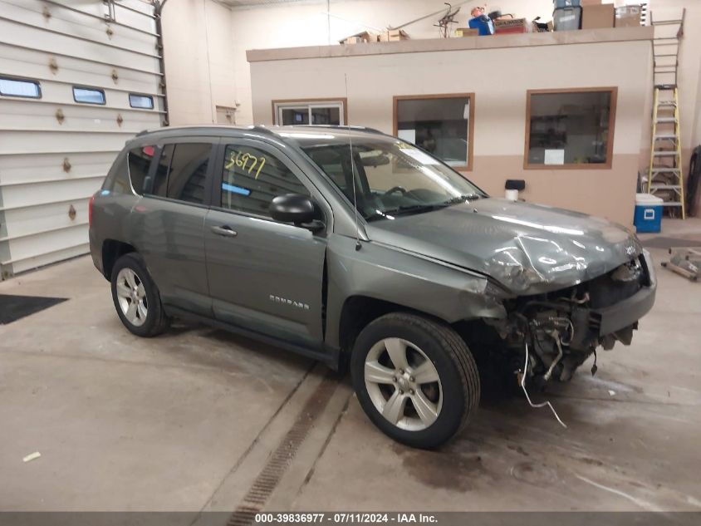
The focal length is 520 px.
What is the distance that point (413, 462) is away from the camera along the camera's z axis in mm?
2739

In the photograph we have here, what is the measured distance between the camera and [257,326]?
3533 millimetres

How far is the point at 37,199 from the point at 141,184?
417 centimetres

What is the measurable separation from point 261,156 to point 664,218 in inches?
400

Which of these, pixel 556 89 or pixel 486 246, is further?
pixel 556 89

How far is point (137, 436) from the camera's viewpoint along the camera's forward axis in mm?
3034

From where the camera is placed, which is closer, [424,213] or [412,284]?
[412,284]

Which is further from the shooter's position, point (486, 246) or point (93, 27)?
point (93, 27)

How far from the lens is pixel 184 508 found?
2449 mm

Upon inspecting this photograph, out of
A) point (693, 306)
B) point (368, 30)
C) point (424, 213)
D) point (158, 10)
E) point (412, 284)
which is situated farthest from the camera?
point (368, 30)

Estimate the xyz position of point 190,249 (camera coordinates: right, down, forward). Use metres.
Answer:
(-1.15, -0.10, 3.75)

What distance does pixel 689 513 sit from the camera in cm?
235

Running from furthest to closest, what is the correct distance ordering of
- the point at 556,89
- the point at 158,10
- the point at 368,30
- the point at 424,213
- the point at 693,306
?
the point at 368,30
the point at 158,10
the point at 556,89
the point at 693,306
the point at 424,213

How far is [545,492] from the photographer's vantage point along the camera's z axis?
8.20 ft

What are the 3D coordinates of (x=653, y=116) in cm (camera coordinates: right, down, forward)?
(625, -302, 1081)

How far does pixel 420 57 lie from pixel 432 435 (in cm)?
705

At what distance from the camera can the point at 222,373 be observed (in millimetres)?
3837

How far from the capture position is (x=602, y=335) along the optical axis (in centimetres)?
264

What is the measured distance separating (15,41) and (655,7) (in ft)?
38.2

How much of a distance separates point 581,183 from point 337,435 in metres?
6.79

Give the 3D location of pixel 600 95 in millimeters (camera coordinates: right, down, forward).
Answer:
(3846, -2565, 8043)

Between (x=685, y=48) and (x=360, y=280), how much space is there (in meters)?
11.5

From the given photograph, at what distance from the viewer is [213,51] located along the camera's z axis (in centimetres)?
1243
